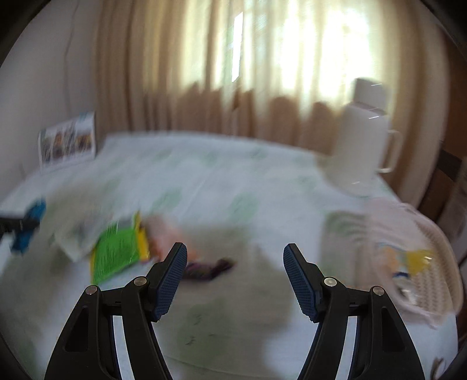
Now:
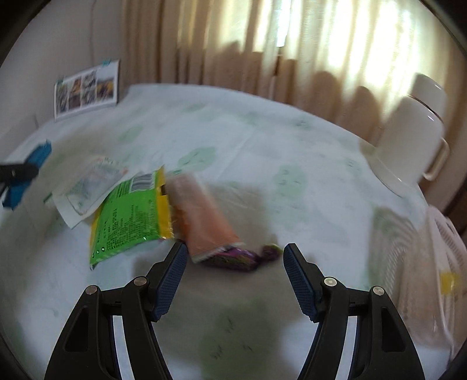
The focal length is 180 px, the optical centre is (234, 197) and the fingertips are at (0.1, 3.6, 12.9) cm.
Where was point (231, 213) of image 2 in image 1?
[195, 239]
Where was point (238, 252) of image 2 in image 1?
[199, 266]
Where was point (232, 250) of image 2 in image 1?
[194, 264]
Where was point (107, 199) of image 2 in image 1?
[100, 239]
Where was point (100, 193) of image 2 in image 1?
[94, 234]
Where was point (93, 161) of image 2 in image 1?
[85, 209]
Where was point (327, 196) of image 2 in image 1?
[277, 213]
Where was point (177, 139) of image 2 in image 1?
[149, 186]
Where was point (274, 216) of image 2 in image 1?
[229, 236]
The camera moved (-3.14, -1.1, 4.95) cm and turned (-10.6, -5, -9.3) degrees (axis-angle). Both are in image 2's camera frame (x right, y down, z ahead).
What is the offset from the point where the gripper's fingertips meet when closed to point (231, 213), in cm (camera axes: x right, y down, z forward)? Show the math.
Same point in image 1: (195, 239)
Lens distortion: too large to triangulate
Estimated depth ≈ 17.2 cm
Right of the camera = (x - centre x) * depth / focal length = (231 - 234) * 17.2 / 180 = -0.3 cm
Down from the camera = (y - centre y) * depth / focal length = (213 - 197) * 17.2 / 180 = 1.5 cm
Offset = (right, down, depth) - fingertips = (-0.3, 1.5, 17.2) - (0.1, 3.6, 12.9) = (-0.4, -2.1, 4.3) cm
If I closed now, would that point be between the fingertips? no
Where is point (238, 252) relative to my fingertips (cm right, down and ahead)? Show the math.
Same point in image 1: (199, 266)
Lens distortion: too large to triangulate
Estimated depth ≈ 13.5 cm
Right of the camera = (x - centre x) * depth / focal length = (238 - 234) * 13.5 / 180 = 0.3 cm
Down from the camera = (y - centre y) * depth / focal length = (252 - 197) * 13.5 / 180 = 4.1 cm
Offset = (right, down, depth) - fingertips = (0.3, 4.1, 13.5) - (0.1, 3.6, 12.9) = (0.2, 0.5, 0.6) cm
If I closed now, would that point be between the fingertips? yes
